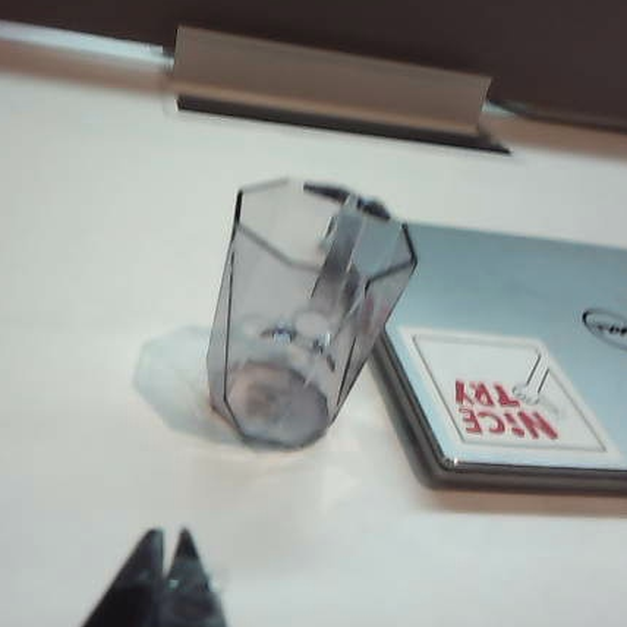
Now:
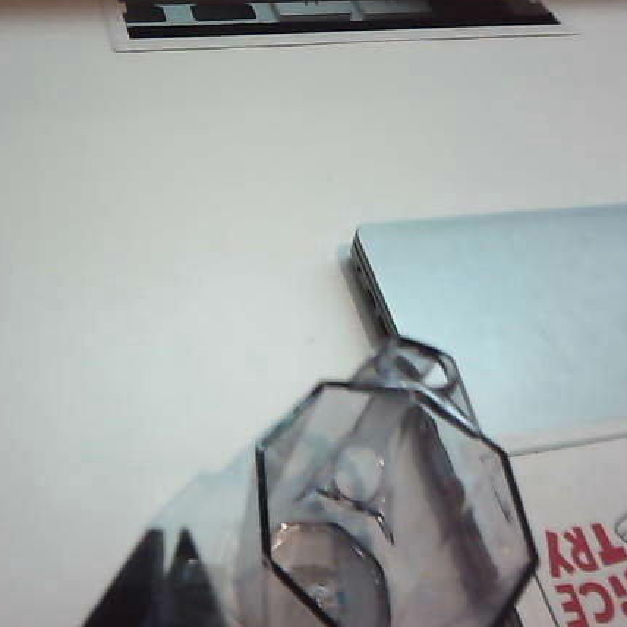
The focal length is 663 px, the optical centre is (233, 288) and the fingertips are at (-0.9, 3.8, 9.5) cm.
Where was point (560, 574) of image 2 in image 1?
[463, 403]
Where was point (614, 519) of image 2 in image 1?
[513, 385]
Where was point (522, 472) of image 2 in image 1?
[441, 348]
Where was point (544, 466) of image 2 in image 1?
[459, 348]
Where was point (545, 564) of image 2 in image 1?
[452, 397]
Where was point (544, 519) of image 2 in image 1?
[454, 374]
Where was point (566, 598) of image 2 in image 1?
[466, 415]
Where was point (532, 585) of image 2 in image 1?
[439, 404]
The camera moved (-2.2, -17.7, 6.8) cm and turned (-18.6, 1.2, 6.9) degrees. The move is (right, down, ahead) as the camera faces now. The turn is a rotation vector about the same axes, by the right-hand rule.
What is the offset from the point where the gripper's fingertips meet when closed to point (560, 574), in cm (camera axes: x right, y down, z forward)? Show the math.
Match in image 1: (463, 403)
Lens distortion: small
Without the rotation = (463, 403) rotated by (18.6, -1.2, -6.9) degrees = (447, 159)
Shift in y = 159 - 574 = -415 px
Pixels from centre = 159 - 288 = -129 px
Depth = (focal length × move down - pixels from centre × move ahead) / shift = (663 × (-17.7) - (-129) × 6.8) / (-415) = (-11735.1 - (-877.2)) / (-415) = -10857.9 / (-415) = 26.2 cm
Right of the camera ≈ 12.8 cm
Down from the camera ≈ 11.2 cm
Offset = (right, down, depth) - fingertips = (12.8, 11.2, 26.2) - (-0.9, 3.8, 9.5) = (13.7, 7.4, 16.7) cm
Would the fingertips close on that exact spot? no
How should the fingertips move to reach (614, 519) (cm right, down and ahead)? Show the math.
Match in image 1: (513, 385)
Lens distortion: small
Without the rotation = (513, 385) rotated by (18.6, -1.2, -6.9) degrees = (497, 134)
Shift in y = 134 - 519 = -385 px
Pixels from centre = 134 - 288 = -154 px
Depth = (focal length × move down - pixels from centre × move ahead) / shift = (663 × (-17.7) - (-154) × 6.8) / (-385) = (-11735.1 - (-1047.2)) / (-385) = -10687.9 / (-385) = 27.8 cm
Right of the camera = (x - centre x) × depth / focal length = (614 - 233) × 27.8 / 663 = 16.0 cm
Down from the camera = (y - centre y) × depth / focal length = (519 - 288) × 27.8 / 663 = 9.7 cm
Offset = (right, down, depth) - fingertips = (16.0, 9.7, 27.8) - (-0.9, 3.8, 9.5) = (16.9, 5.9, 18.3) cm
Would the fingertips close on that exact spot? no
